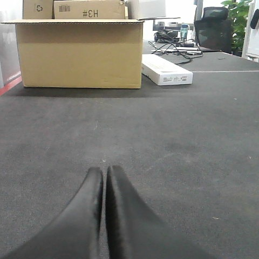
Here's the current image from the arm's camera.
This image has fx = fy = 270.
Prompt: How big is the cardboard box at 80,52 along its longest side? Spell it out.
Response: Four hundred seventeen millimetres.

Prompt: distance from camera to the cardboard box at 80,52? Spell it out.
Response: Nine hundred sixty-seven millimetres.

Prompt: Could you figure out which of the flat white box at 166,70 and the conveyor at 199,151 is farther away?
Response: The flat white box.

